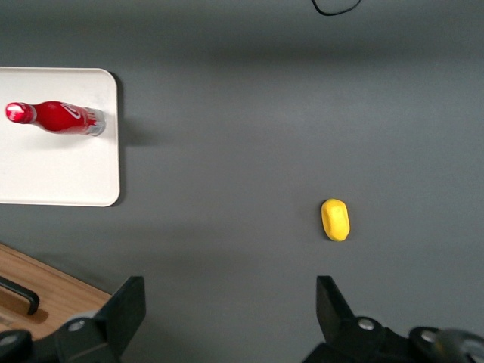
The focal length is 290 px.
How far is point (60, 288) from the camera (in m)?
0.557
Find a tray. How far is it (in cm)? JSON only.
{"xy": [48, 168], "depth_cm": 58.0}
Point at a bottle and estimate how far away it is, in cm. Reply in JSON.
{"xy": [59, 117], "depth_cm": 44.7}
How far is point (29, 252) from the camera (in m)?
0.603
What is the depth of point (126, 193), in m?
0.582
